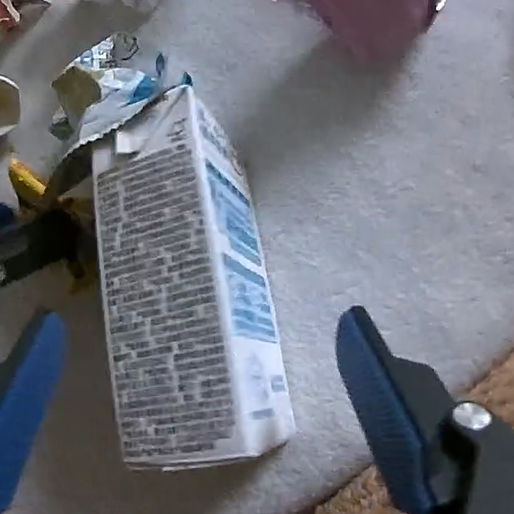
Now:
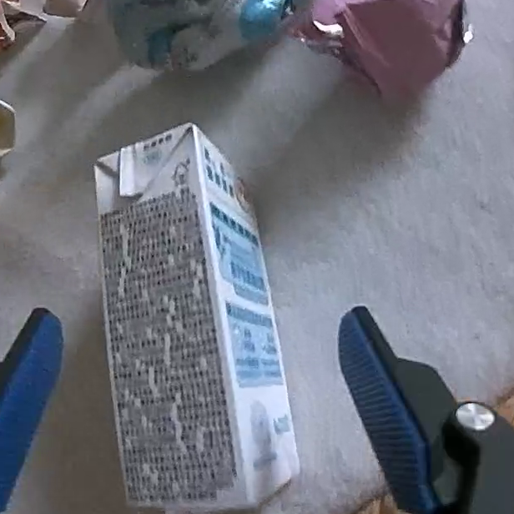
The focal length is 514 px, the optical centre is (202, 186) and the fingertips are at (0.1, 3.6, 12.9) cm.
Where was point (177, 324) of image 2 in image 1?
[173, 274]
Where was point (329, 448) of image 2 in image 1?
[325, 412]
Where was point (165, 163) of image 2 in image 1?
[161, 121]
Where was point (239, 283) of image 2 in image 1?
[234, 238]
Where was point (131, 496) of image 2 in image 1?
[128, 451]
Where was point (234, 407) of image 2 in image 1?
[231, 355]
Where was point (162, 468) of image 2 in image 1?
[159, 421]
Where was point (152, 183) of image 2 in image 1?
[148, 141]
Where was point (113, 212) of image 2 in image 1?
[109, 170]
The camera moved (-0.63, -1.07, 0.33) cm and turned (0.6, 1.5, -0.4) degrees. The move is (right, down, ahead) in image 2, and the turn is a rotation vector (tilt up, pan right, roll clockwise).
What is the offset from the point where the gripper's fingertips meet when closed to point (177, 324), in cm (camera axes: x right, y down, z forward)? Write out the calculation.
Same point in image 1: (173, 274)
Lens distortion: small
Corrected for the turn = (173, 274) rotated by (-0.6, -1.5, 0.4) degrees = (159, 279)
Parallax in y = 279 - 324 = -45 px
Pixels from centre = 279 - 186 = 93 px
Depth = (focal length · move down - pixels from centre · move ahead) / parallax = (514 · (-1.07) - 93 · 0.33) / (-45) = (-549.98 - 30.69) / (-45) = -580.67 / (-45) = 12.9 cm
Right of the camera = (x - centre x) · depth / focal length = (177 - 202) · 12.9 / 514 = -0.6 cm
Down from the camera = (y - centre y) · depth / focal length = (324 - 186) · 12.9 / 514 = 3.5 cm
From the fingertips = (right, down, depth) - fingertips = (-0.6, 3.5, 12.9) - (0.1, 3.6, 12.9) = (-0.7, -0.1, 0.0) cm
If I closed now, would that point be between the fingertips? yes
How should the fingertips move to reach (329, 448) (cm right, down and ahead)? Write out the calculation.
Same point in image 1: (325, 412)
Lens distortion: too large to triangulate
Depth by eye ≈ 15.2 cm
Right of the camera ≈ 4.2 cm
Down from the camera ≈ 8.8 cm
From the fingertips = (right, down, depth) - fingertips = (4.2, 8.8, 15.2) - (0.1, 3.6, 12.9) = (4.1, 5.2, 2.3) cm
If I closed now, would that point be between the fingertips? no
